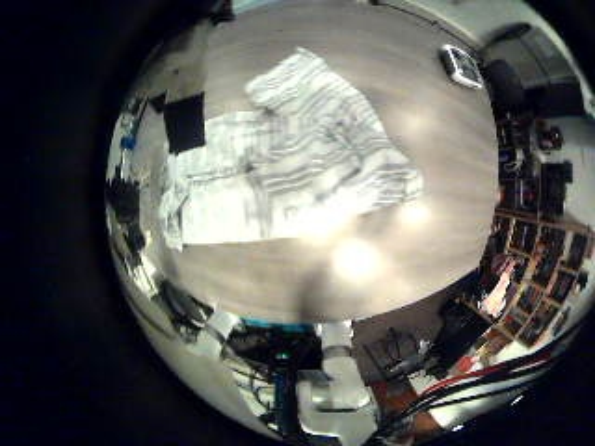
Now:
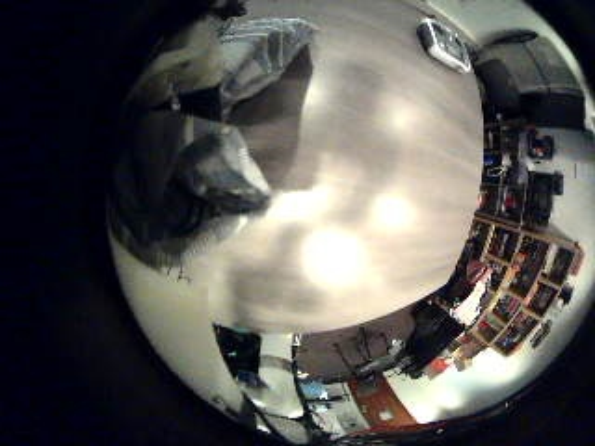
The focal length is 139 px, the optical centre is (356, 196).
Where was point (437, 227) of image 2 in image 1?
[468, 216]
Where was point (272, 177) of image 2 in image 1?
hidden
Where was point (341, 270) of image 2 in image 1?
[405, 252]
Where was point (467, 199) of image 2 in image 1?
[487, 193]
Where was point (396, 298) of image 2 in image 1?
[441, 277]
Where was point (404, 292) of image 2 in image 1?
[446, 272]
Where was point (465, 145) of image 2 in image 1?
[482, 150]
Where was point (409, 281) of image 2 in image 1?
[450, 262]
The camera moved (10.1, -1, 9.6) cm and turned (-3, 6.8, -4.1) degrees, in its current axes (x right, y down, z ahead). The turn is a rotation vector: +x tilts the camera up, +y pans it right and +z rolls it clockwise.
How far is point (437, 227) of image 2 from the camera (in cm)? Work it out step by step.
Match in image 1: (468, 216)
Lens distortion: too large to triangulate
Depth by eye: about 30.9 cm
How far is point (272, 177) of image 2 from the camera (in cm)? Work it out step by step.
Match in image 1: hidden, so can't triangulate
Depth by eye: about 18.6 cm
